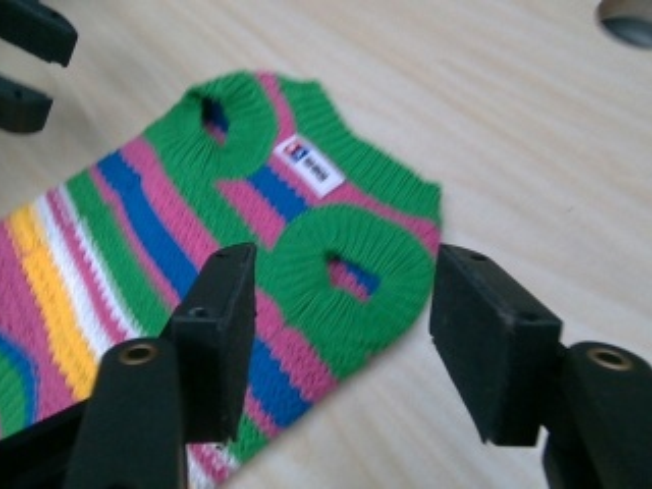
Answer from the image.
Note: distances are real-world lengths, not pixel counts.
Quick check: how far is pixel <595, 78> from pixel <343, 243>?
~15 centimeters
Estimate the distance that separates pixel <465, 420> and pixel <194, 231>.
~13 centimeters
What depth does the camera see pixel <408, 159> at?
~21 centimeters
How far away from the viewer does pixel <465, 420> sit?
~16 centimeters
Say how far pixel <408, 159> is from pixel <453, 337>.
~13 centimeters
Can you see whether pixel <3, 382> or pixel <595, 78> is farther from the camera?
pixel <595, 78>
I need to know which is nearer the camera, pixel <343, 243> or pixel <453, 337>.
pixel <453, 337>
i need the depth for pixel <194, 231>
~19 centimeters
